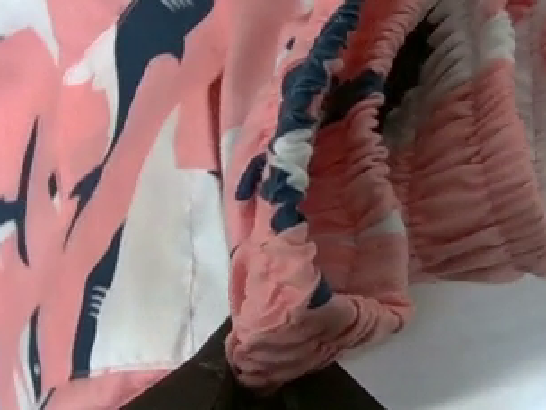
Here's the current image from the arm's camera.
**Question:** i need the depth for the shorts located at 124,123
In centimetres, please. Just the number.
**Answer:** 21.3

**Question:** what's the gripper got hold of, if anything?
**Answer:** It seems to be pinching a gathered edge of patterned fabric at the bottom of the view.

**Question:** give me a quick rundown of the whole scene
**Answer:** A close-up of a pink garment with a navy and white print that looks like sharks, with a gathered elastic band bunched up on the right. Dark gripper parts are at the bottom centre, up against the fabric. A plain white surface shows at the lower right.

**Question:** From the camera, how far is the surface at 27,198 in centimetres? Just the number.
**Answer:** 28.9

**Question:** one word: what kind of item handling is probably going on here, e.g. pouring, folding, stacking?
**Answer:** Folding

